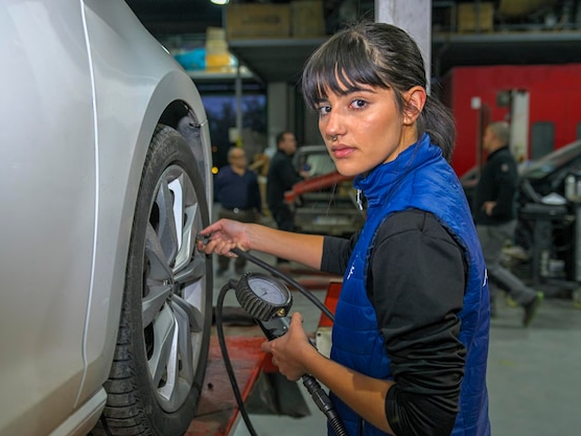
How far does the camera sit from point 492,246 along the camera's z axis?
4.53 m

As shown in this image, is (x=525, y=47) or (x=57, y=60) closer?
(x=57, y=60)

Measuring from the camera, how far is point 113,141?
1.05 meters

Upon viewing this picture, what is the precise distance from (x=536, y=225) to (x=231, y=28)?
5.18 m

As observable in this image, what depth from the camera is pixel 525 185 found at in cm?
528

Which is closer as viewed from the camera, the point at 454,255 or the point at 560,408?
the point at 454,255

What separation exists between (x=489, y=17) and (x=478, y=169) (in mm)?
3734

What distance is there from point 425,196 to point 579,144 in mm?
5564

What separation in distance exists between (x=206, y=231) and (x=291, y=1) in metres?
7.39

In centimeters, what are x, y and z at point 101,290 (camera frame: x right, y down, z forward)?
(-34, 13, 101)

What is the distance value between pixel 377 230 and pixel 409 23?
1223mm

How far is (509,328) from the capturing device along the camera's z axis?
422 centimetres

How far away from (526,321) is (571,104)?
5136 millimetres

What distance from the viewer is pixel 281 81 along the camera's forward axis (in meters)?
11.8

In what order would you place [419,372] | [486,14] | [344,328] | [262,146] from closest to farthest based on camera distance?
[419,372] → [344,328] → [486,14] → [262,146]

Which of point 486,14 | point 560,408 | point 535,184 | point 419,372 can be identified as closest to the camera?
point 419,372

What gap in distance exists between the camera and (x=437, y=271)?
0.84 metres

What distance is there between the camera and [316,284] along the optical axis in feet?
10.4

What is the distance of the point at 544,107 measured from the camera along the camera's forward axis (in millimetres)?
8100

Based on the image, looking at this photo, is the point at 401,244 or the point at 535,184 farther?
the point at 535,184

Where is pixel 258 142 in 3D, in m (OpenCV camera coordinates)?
(-0.66, -1.57, 11.66)

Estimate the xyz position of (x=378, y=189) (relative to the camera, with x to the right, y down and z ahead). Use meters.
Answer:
(0.16, -0.05, 1.01)

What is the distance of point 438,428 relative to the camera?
0.87 metres
